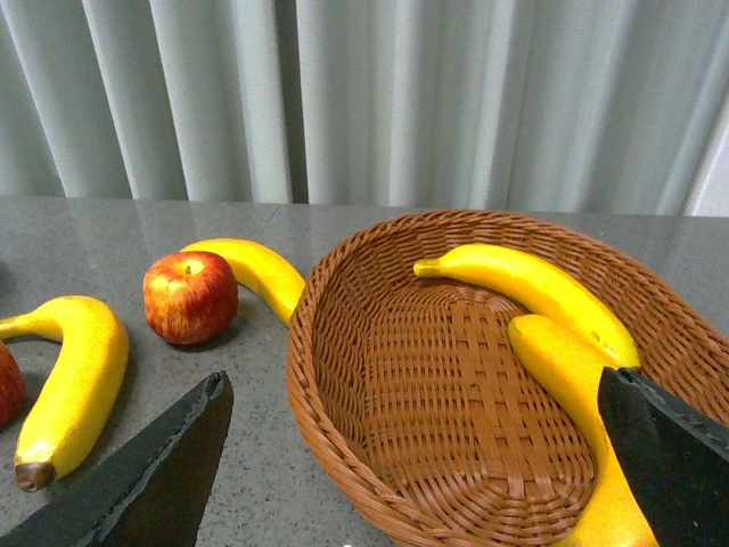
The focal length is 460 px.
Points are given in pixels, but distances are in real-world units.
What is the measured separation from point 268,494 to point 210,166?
50.6cm

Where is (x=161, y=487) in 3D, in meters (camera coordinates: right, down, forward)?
(-0.032, 0.033, 0.071)

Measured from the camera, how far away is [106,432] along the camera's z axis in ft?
0.937

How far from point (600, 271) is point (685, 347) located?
97mm

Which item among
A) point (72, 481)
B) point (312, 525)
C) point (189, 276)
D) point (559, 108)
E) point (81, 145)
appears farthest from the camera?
point (81, 145)

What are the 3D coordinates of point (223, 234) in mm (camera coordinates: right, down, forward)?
(-171, -54, 548)

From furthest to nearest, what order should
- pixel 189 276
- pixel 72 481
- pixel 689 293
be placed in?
pixel 689 293 → pixel 189 276 → pixel 72 481

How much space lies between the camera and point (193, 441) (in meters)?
0.081

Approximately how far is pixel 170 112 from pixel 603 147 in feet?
1.930

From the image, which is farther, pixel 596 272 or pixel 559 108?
pixel 559 108

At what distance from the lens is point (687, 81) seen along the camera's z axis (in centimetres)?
55.4

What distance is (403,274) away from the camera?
41.3 cm

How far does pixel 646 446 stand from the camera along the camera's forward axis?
85 mm

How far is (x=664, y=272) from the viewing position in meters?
0.468

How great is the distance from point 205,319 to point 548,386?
0.809ft

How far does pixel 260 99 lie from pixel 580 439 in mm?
524

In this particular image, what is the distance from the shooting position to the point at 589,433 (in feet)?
0.812

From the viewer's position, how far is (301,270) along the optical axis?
18.48 inches

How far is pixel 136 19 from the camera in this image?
0.555 m

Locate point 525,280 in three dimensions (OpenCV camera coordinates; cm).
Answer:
(13.0, 0.1, 36.8)

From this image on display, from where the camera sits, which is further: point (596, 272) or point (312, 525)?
point (596, 272)

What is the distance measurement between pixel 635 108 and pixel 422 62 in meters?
0.284

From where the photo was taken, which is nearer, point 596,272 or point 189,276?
point 189,276
